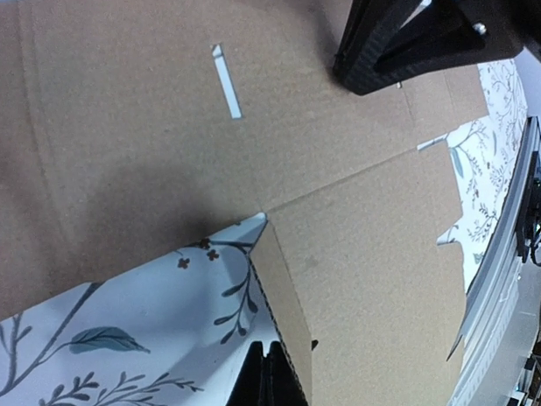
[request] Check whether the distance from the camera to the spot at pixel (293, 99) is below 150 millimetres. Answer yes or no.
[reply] yes
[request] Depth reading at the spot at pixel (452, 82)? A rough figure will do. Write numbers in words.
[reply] one hundred eighty-nine millimetres
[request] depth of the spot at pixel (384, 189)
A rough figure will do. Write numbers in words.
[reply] one hundred forty-two millimetres
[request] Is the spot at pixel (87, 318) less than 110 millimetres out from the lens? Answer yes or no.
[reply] yes
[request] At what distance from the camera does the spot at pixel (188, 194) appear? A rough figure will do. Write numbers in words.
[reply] ninety-five millimetres
